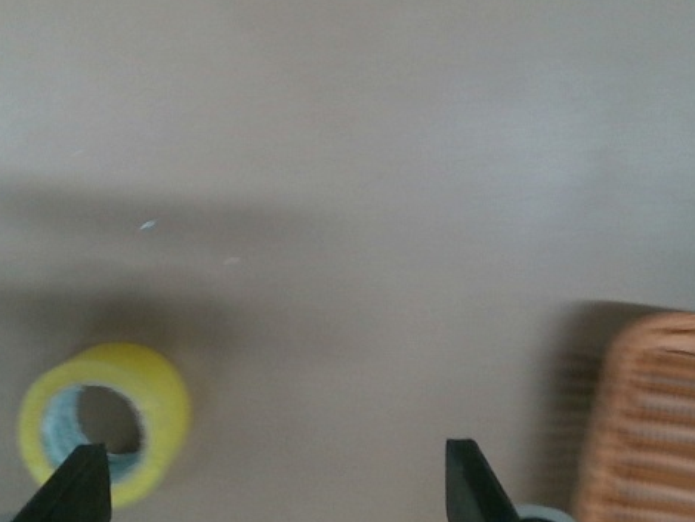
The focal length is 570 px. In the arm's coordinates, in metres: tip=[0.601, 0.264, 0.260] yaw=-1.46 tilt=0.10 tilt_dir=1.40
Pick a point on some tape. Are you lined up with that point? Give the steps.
Tape: at (105, 420)
Spot straight below the gripper: (332, 294)
Offset right in the picture ~ -0.174 m
Offset up in the picture ~ -0.097 m
Picture right, in the arm's axes = (cos(yaw), sin(yaw)) = (cos(-1.46), sin(-1.46)) = (0.111, -0.994)
Picture up, in the arm's axes = (-sin(yaw), cos(yaw)) = (0.994, 0.111)
Move = offset right * picture right + offset up * picture up = -0.174 * (0.111, -0.994) + (-0.097) * (0.994, 0.111) = (-0.116, 0.162) m
New position = tip + move = (0.601, 0.264) + (-0.116, 0.162) = (0.485, 0.426) m
Length of the move = sqrt((-0.116)**2 + 0.162**2) = 0.199 m
Lined up (within 0.02 m)? 0.199 >= 0.02, so no
